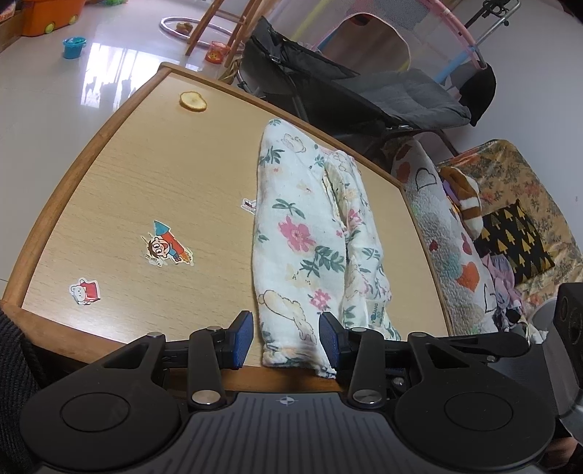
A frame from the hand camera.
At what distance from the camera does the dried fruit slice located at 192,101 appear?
28.2 cm
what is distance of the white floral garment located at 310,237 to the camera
22.7 cm
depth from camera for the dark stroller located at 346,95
67.4 cm
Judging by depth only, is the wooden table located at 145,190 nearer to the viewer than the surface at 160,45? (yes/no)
yes
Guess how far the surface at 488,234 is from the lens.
103.0 cm
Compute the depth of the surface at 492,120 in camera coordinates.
121.1 cm
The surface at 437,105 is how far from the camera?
78.8 cm
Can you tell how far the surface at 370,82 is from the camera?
99.4 cm
